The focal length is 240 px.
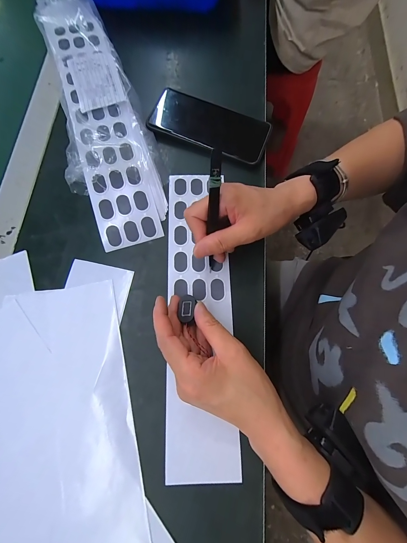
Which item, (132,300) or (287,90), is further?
(287,90)

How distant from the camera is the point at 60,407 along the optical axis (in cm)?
24.4

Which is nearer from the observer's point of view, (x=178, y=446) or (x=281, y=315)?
(x=178, y=446)

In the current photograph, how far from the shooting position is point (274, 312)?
0.431 meters

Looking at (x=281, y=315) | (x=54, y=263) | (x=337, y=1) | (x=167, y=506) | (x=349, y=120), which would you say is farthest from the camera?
(x=349, y=120)

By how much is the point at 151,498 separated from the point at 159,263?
0.759ft

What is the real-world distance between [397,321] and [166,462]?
0.816ft

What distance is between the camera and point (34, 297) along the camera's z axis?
0.271 meters

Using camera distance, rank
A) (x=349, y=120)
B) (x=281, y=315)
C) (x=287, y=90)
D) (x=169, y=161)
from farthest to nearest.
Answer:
(x=349, y=120)
(x=287, y=90)
(x=281, y=315)
(x=169, y=161)

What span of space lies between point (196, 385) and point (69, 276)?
19.2 cm

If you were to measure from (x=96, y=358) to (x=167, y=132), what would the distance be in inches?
11.78

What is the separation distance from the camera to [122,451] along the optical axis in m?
0.237

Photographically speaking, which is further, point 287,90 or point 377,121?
point 377,121

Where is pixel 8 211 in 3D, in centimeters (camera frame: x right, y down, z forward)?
(-24.3, -7.5, 29.8)

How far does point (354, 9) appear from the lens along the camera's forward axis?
0.613 metres

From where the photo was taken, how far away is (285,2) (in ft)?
1.993

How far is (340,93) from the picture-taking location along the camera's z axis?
1.300 metres

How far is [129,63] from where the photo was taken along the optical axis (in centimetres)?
38.1

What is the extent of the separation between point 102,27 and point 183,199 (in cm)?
31.3

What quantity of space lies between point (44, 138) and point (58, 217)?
0.125 m

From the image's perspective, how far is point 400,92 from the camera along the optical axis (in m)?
1.178

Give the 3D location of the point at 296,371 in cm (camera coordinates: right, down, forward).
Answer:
(13.6, 14.7, 36.3)

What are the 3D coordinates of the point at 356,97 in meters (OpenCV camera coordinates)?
(0.788, -0.903, 1.277)
